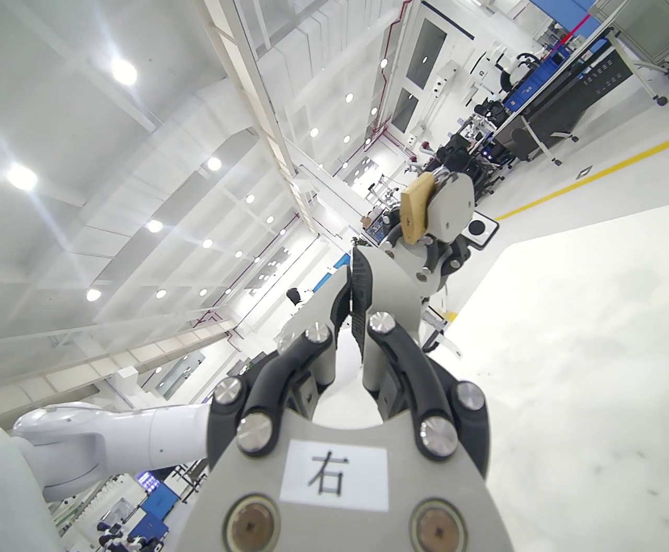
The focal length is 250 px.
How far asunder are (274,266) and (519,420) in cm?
691.3

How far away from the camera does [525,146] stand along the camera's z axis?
305.8 cm

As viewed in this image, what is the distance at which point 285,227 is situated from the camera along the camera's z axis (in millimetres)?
7053

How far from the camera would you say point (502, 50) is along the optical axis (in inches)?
112.70

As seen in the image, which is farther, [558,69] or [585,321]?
[558,69]

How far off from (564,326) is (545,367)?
0.224ft

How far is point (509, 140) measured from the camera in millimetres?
3150

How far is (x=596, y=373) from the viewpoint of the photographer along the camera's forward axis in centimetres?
26.1

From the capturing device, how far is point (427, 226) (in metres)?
0.190

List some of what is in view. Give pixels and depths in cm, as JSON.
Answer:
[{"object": "padlock", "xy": [415, 209], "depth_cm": 17.7}]

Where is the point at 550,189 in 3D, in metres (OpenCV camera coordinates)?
(2.029, -0.669, 2.245)

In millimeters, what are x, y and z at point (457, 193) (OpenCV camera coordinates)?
(93, -51, 187)

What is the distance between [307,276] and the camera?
686.1 centimetres

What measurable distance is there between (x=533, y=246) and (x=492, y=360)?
29.7cm

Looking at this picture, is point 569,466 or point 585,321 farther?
point 585,321

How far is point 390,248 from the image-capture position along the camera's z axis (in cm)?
23.9

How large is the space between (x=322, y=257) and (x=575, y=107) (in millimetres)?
5629

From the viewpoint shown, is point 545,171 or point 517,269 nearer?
point 517,269
